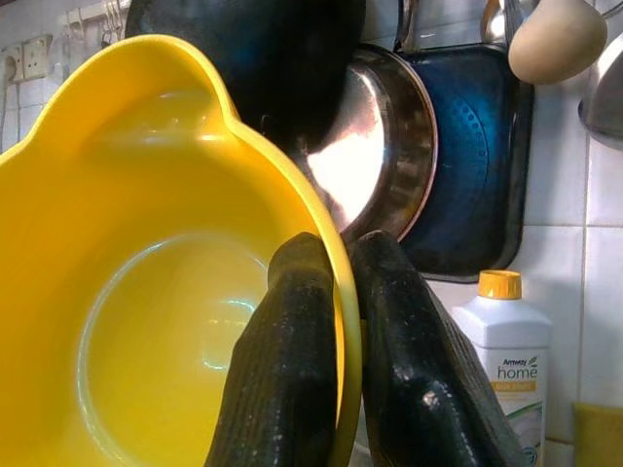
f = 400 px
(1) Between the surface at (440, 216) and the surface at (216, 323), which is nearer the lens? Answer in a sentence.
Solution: The surface at (216, 323) is nearer the lens.
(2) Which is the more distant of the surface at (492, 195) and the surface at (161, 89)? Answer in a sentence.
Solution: It's the surface at (492, 195).
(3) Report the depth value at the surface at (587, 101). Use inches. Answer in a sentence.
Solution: It's roughly 14.2 inches from the lens.
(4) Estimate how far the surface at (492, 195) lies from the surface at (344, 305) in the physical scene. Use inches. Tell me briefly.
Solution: Just about 15.1 inches.
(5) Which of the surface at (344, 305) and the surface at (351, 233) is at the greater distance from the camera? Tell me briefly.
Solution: Looks like the surface at (351, 233).
